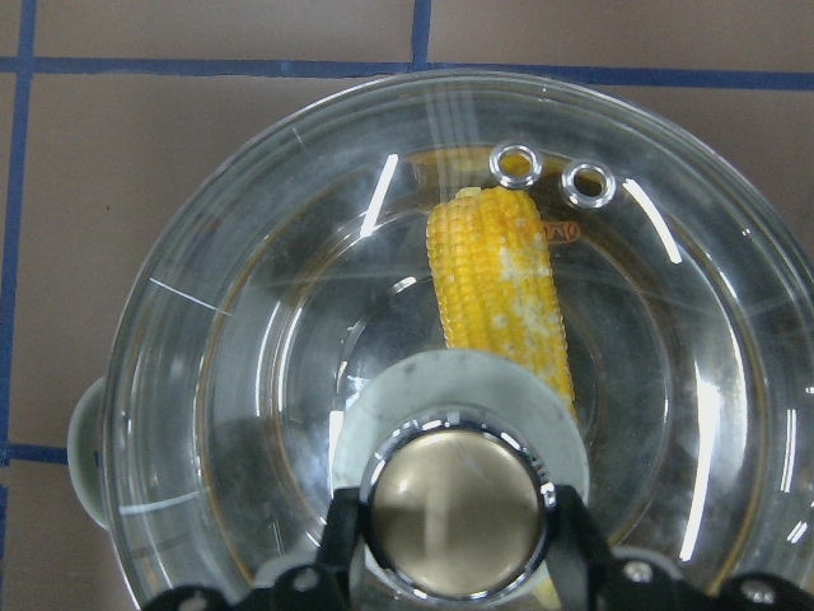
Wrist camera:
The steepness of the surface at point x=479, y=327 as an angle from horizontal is 18°.
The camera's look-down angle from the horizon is 84°.
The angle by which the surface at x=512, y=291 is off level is 11°.
